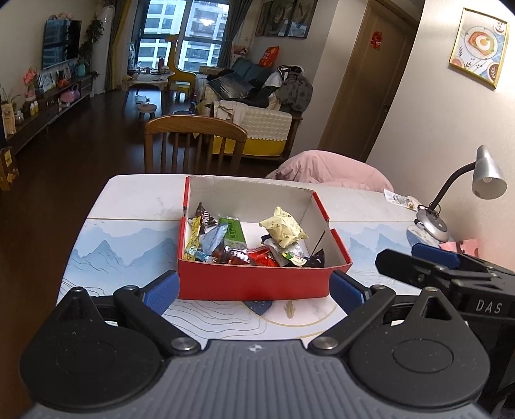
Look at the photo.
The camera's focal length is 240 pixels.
<question>Tell me how far into the scene the pink-draped chair seen at (x=331, y=170) sits, measured from the camera. Measure in mm. Roughly is fine.</question>
<answer>About 964 millimeters</answer>
<question>Depth-wise, which is further back, the small snack packet seen at (x=401, y=198) or the pale yellow crumpled packet seen at (x=283, y=227)?</question>
<answer>The small snack packet</answer>
<question>Any idea how wide the pale yellow crumpled packet seen at (x=283, y=227) is? Measure in mm. Roughly is fine.</question>
<answer>About 65 millimeters</answer>
<question>Which is the more distant of the red cardboard box and the green packet seen at (x=234, y=233)?</question>
<answer>The green packet</answer>
<question>Along the viewing direction, how far away is the table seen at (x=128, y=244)? Measure in mm. Roughly is fine.</question>
<answer>About 430 millimeters</answer>
